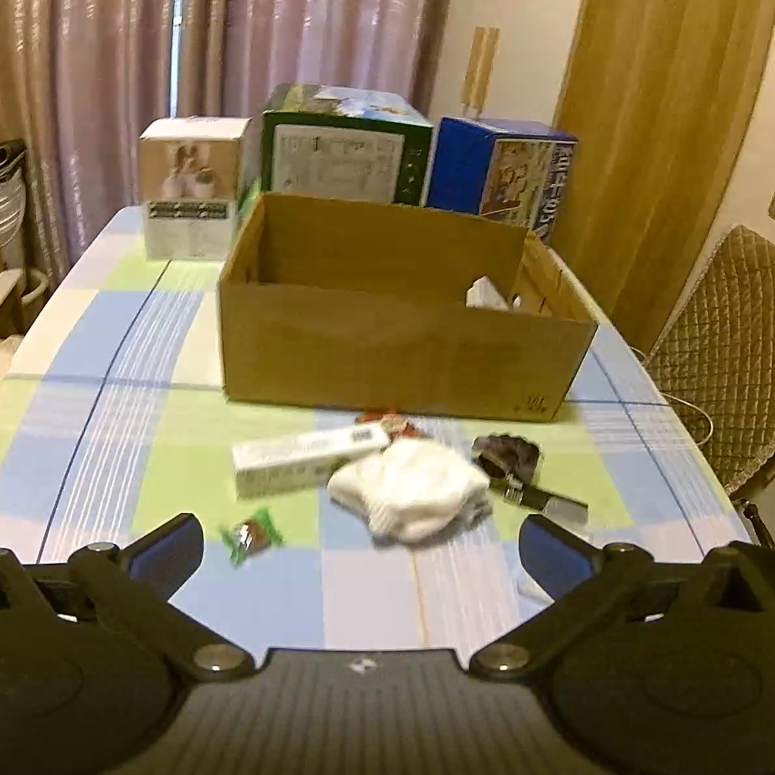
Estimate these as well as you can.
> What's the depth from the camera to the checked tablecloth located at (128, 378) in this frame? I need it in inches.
18.1 in.
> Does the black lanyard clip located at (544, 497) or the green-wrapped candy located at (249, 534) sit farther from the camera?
The black lanyard clip.
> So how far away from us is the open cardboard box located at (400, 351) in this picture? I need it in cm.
42.2 cm.
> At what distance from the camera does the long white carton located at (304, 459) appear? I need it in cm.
37.3 cm.
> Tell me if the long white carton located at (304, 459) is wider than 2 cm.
Yes.
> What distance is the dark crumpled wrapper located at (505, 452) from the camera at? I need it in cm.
40.7 cm.
